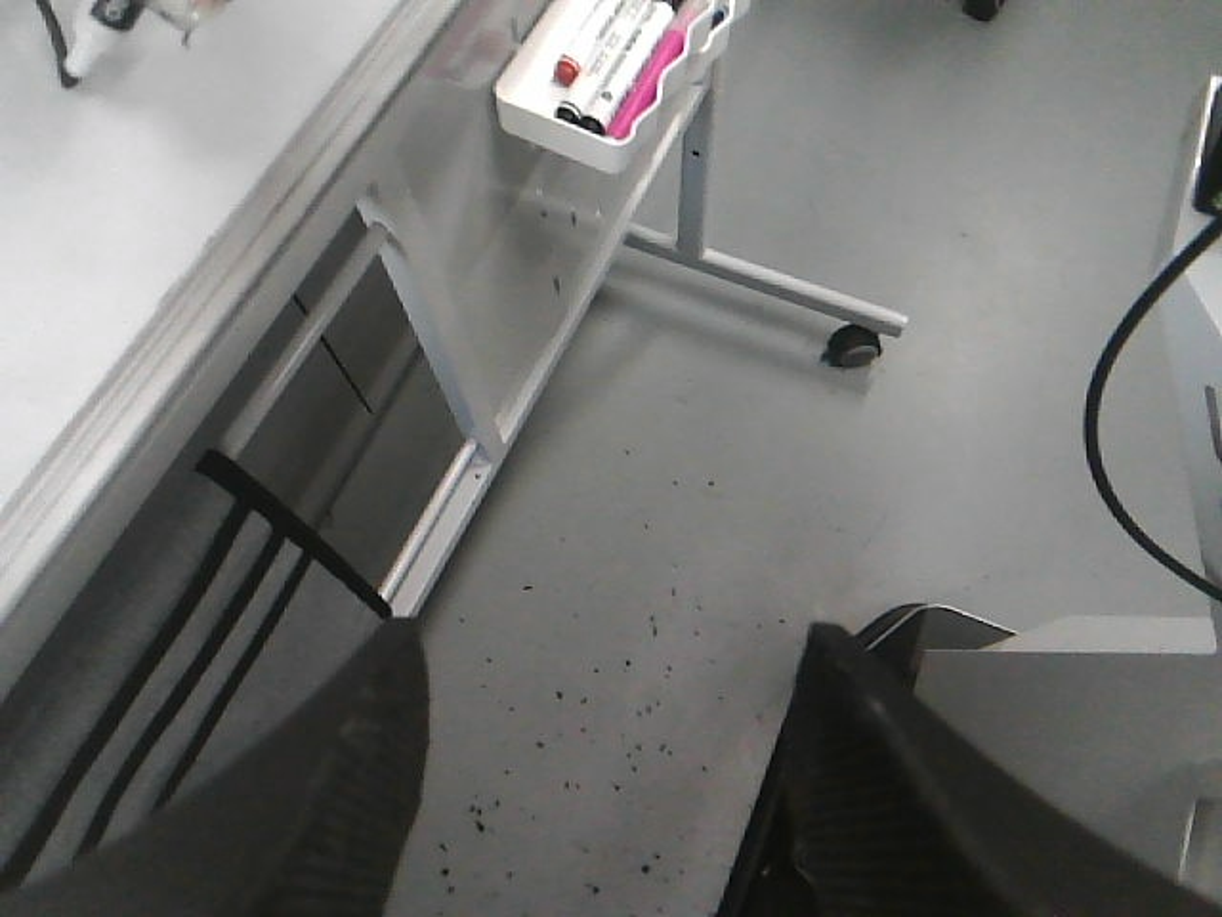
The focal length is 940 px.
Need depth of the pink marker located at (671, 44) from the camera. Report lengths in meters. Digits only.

0.549

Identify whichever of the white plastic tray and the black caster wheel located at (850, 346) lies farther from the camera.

black caster wheel

